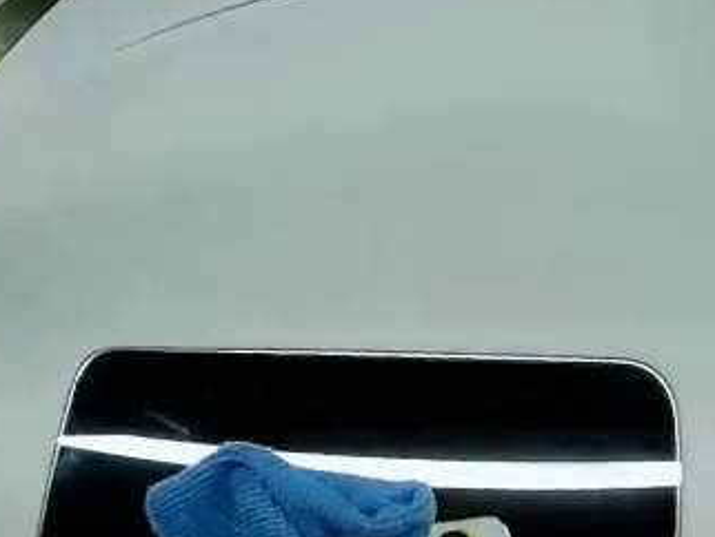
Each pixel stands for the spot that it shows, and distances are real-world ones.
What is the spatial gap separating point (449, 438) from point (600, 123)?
0.170 m

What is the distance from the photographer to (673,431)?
11.7 cm

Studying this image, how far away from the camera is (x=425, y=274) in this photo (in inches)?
6.71

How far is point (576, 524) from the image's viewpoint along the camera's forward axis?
0.109m

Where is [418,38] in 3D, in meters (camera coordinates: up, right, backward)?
(0.144, 0.042, -0.264)

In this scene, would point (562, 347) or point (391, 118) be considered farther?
point (391, 118)

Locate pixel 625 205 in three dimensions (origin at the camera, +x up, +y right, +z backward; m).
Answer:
(0.032, 0.112, -0.172)

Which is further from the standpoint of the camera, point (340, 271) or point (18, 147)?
point (18, 147)

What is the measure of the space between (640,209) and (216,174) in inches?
7.79

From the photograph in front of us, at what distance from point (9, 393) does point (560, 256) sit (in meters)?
0.260

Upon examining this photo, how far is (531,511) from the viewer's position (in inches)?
4.49

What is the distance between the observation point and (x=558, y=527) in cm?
11.0

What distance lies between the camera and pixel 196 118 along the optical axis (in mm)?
265

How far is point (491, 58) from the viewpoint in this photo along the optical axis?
0.789ft

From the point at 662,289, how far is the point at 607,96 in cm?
11.7

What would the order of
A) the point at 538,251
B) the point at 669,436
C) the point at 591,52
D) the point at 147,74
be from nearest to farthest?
the point at 669,436 < the point at 538,251 < the point at 591,52 < the point at 147,74

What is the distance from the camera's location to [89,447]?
153 mm

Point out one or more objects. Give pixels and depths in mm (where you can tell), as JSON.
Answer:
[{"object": "white table", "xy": [431, 120], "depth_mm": 217}, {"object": "blue cleaning cloth", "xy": [280, 518], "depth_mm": 94}, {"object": "dark mirror", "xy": [565, 413]}]
